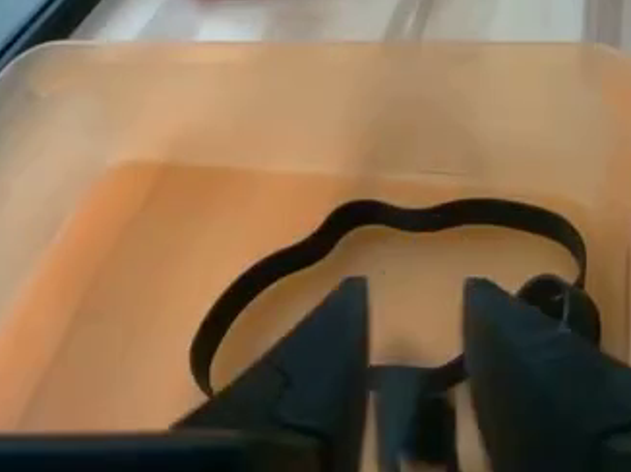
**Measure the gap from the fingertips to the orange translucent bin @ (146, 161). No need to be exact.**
23 centimeters.

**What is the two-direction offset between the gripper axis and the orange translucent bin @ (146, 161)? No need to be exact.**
Left: 12 centimeters, then down: 3 centimeters.

